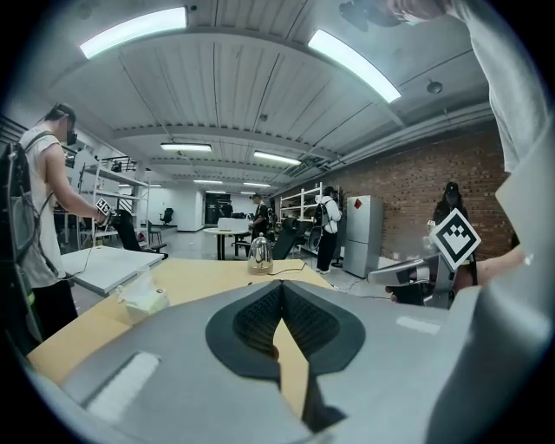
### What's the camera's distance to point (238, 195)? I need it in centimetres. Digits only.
556.1

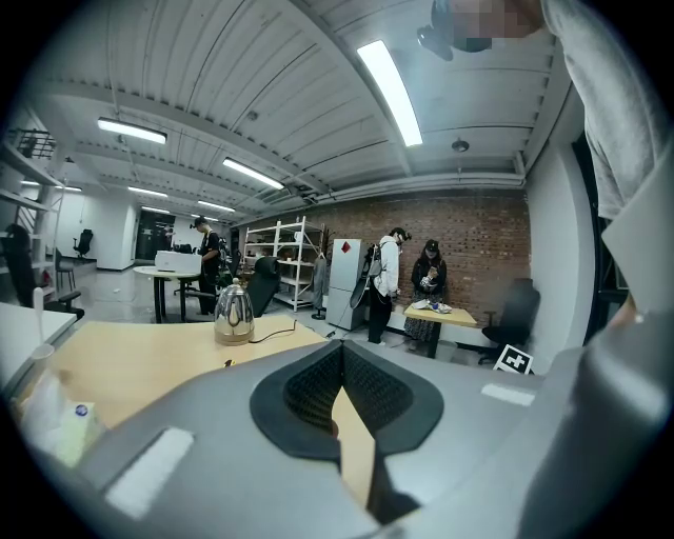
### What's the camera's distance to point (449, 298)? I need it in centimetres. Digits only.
224.1

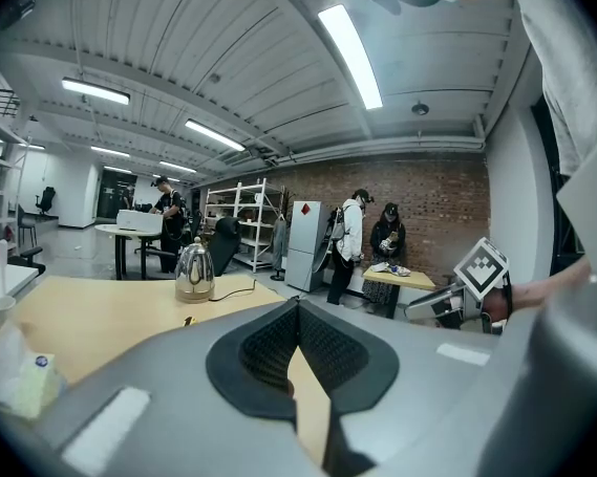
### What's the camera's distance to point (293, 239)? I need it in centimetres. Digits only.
273.4

